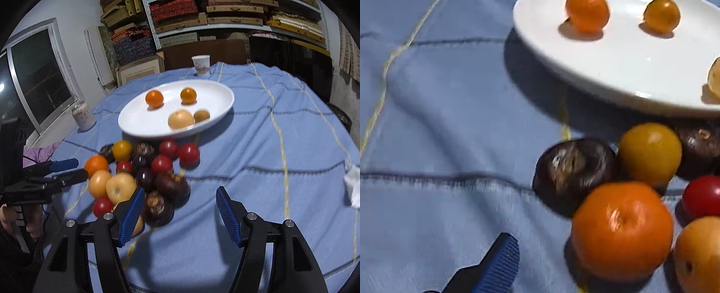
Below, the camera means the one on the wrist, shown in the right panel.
Report the point-to-point distance between the blue cloth seen at <433, 138> and the white oval plate seen at <639, 78>.
16.4 cm
Report the point-to-point distance between the yellow-orange fruit seen at <650, 154> and pixel <424, 243>.
13.2 cm
Report the point-to-point distance between pixel <609, 222> and pixel <708, 97>.
16.5 cm
Report the point-to-point distance between pixel <378, 141> and pixel <369, 287>.
10.4 cm
Report the point-to-point distance between pixel <457, 61> and pixel <443, 68>.
1.5 cm
